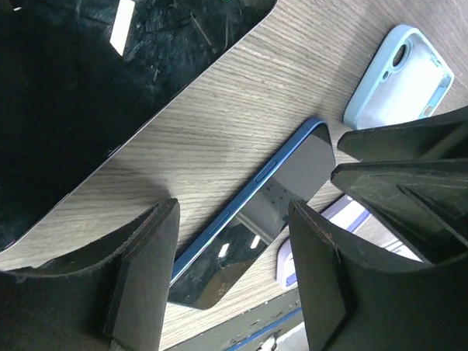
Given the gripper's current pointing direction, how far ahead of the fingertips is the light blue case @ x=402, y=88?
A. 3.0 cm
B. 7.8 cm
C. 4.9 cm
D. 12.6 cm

D

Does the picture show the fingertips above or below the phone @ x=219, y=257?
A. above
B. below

A

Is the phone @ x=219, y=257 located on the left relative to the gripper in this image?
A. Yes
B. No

A

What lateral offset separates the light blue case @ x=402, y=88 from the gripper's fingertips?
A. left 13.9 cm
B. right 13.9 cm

B

